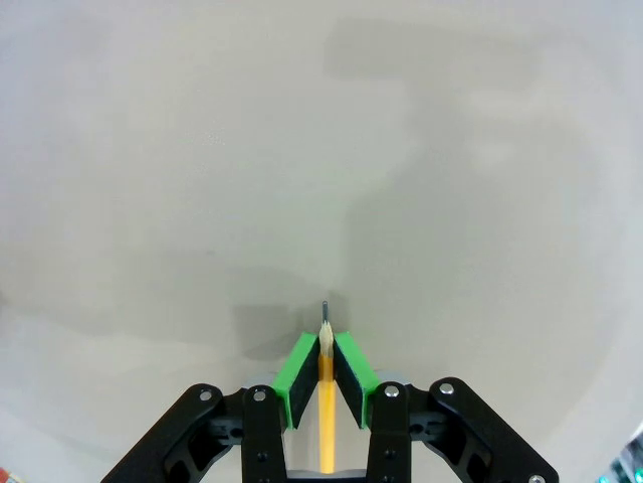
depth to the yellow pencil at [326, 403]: 170 mm
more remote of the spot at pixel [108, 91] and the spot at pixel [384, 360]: the spot at pixel [384, 360]
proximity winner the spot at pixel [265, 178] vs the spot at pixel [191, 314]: the spot at pixel [265, 178]
